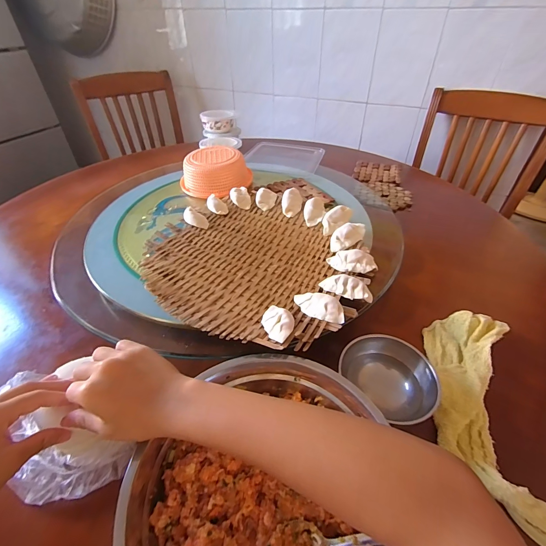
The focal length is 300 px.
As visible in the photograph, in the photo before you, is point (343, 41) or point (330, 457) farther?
point (343, 41)

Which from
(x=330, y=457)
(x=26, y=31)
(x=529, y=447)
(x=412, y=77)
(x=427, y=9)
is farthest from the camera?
(x=26, y=31)

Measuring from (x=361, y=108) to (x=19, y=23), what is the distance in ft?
5.35

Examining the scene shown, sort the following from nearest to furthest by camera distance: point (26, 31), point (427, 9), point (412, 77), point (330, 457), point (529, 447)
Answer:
1. point (330, 457)
2. point (529, 447)
3. point (427, 9)
4. point (412, 77)
5. point (26, 31)

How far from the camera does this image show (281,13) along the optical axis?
1.15 m

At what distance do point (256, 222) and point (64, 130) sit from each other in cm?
158.1

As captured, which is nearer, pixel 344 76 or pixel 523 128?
pixel 523 128

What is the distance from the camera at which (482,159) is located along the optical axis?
111.0 centimetres

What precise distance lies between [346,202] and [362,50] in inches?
32.42

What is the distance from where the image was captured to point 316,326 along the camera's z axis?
377mm

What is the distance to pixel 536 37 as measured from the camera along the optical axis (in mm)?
926

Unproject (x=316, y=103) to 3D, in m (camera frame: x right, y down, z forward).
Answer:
(0.187, -0.731, 1.293)

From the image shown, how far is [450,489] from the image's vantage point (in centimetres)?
18.1

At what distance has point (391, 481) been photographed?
0.19 metres

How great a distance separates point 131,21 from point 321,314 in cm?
177.4

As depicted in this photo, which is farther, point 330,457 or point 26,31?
point 26,31

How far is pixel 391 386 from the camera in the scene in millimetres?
364

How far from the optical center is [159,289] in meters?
0.42

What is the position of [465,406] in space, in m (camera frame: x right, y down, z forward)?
(0.231, 0.160, 0.361)

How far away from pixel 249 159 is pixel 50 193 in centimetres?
54.8

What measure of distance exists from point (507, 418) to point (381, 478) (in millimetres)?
278

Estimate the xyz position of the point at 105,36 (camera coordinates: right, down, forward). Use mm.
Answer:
(-804, -1137, 1446)

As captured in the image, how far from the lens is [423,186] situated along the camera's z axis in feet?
2.84
